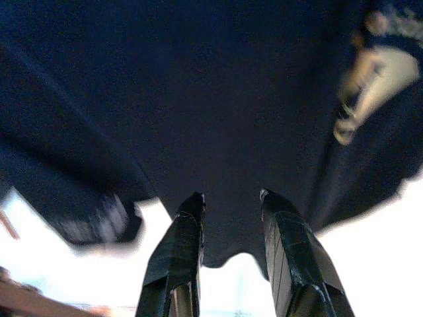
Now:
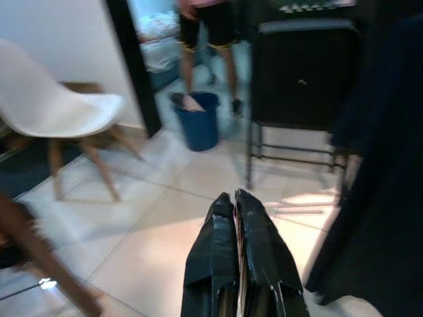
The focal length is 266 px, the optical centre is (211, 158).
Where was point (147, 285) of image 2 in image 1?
hidden
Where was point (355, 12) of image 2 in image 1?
out of view
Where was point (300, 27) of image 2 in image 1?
out of view
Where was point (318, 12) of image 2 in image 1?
out of view
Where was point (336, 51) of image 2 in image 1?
out of view
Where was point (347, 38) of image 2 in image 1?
out of view
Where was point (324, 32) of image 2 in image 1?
out of view
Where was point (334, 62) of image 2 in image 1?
out of view
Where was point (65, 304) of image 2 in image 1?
out of view
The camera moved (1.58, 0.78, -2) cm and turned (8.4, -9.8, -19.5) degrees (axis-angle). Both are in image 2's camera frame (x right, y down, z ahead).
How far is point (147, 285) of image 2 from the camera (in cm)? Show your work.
In image 1: hidden, so can't triangulate
Depth ≈ 89.0 cm
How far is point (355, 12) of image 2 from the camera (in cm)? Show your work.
In image 1: out of view, so can't triangulate
Depth ≈ 86.7 cm
